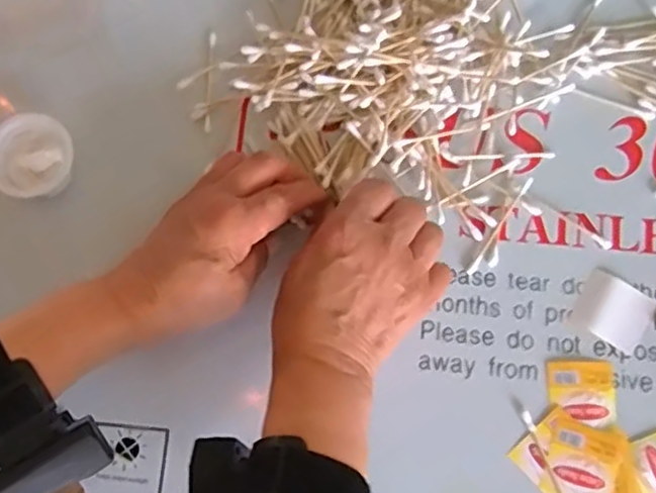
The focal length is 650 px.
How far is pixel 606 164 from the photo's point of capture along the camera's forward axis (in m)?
0.432

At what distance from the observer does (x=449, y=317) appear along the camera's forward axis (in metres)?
0.405

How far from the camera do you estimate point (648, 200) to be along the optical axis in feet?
1.395

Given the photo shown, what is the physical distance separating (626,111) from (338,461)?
0.995 ft

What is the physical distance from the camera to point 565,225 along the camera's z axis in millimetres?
420

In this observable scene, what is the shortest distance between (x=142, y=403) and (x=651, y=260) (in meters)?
0.328

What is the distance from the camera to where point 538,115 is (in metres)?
0.440

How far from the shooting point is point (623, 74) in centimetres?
44.4

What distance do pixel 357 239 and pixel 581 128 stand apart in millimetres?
190

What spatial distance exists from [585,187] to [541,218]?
3.8 cm

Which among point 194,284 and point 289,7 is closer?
point 194,284

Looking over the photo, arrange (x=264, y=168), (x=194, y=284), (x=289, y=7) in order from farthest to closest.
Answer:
(x=289, y=7)
(x=264, y=168)
(x=194, y=284)

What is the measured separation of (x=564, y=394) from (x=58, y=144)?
0.344 meters

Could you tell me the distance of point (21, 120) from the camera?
1.315ft

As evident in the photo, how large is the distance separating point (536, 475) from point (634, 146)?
0.723 ft

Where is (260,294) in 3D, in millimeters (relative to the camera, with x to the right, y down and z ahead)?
(-42, 29, 395)

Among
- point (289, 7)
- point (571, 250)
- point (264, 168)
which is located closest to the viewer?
point (264, 168)

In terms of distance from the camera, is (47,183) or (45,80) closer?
(47,183)

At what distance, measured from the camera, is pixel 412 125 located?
16.71 inches

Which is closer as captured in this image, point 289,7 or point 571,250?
point 571,250

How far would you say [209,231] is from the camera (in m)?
0.344

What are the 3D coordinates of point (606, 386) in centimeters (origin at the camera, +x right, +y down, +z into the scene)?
(16.7, 8.4, 39.4)

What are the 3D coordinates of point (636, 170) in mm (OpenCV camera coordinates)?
(198, -49, 430)
